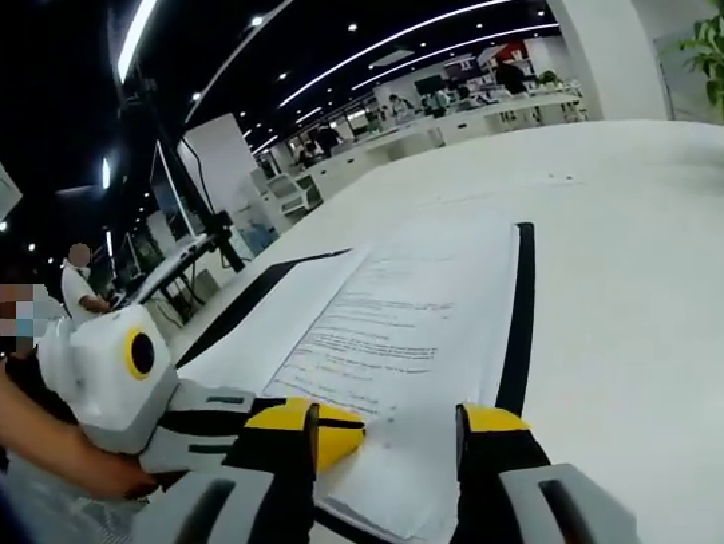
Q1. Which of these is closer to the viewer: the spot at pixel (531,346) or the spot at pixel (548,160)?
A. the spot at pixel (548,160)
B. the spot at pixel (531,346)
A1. B. the spot at pixel (531,346)

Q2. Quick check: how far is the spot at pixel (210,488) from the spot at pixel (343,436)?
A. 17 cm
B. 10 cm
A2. B. 10 cm

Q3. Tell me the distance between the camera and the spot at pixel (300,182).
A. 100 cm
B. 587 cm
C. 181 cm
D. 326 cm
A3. D. 326 cm

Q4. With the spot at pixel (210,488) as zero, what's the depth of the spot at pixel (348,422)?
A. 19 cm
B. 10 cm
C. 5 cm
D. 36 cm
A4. B. 10 cm

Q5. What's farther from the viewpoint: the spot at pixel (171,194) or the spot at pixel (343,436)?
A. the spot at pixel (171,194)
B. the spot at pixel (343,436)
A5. A. the spot at pixel (171,194)

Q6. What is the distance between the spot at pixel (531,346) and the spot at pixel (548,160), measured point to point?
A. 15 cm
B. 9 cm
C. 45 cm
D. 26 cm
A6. C. 45 cm

